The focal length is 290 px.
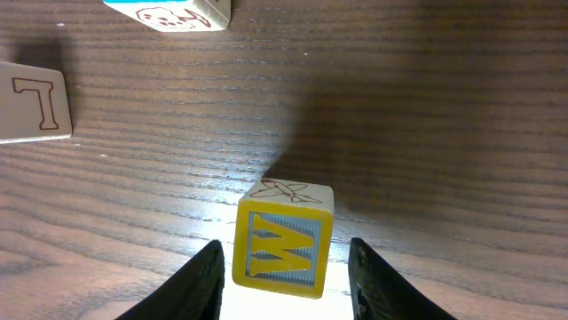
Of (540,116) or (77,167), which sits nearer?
(540,116)

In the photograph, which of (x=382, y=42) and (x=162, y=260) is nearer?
(x=382, y=42)

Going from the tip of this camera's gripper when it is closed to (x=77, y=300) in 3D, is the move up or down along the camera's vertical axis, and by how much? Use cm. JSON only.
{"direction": "down", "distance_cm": 3.6}

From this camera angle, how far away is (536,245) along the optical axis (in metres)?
0.10

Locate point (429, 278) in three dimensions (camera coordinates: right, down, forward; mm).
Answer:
(59, 48, 114)

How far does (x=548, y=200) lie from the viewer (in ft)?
0.34

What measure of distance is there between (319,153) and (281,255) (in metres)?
0.04

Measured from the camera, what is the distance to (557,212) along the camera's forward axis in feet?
0.34

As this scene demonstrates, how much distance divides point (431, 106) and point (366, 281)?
67mm

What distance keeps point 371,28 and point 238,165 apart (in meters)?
0.07

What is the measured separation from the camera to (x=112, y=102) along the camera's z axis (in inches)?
4.91

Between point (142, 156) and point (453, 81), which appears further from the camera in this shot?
point (142, 156)

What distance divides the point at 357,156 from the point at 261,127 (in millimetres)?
39

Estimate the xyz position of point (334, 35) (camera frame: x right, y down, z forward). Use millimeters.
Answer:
(19, -46, 106)

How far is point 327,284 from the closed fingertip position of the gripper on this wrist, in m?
0.04

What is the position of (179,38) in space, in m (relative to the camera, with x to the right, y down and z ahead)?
(-0.041, -0.048, 0.116)

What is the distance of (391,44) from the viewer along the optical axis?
103 mm

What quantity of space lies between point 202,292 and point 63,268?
0.11 meters

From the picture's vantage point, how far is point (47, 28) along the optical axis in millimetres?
125

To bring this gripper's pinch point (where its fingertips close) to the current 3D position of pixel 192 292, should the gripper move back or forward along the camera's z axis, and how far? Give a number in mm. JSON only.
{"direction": "back", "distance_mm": 30}

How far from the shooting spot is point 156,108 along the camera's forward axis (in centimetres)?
12.1

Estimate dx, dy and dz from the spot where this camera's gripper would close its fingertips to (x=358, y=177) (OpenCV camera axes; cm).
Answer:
(3.0, -2.8, 1.7)

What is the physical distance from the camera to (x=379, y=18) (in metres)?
0.10

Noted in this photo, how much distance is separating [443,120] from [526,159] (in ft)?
0.10

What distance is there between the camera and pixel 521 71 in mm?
98
